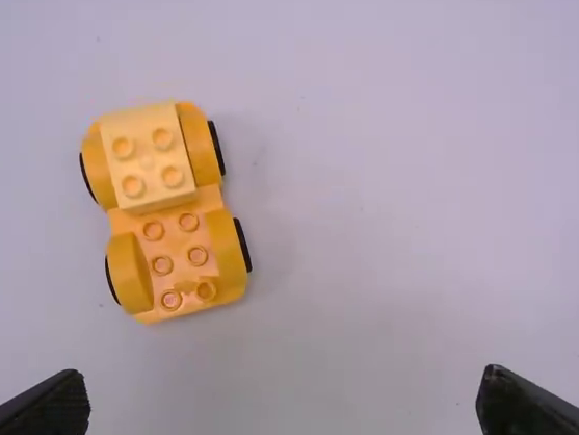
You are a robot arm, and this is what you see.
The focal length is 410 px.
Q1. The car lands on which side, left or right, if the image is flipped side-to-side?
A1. right

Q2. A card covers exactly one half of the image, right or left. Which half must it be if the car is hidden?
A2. left

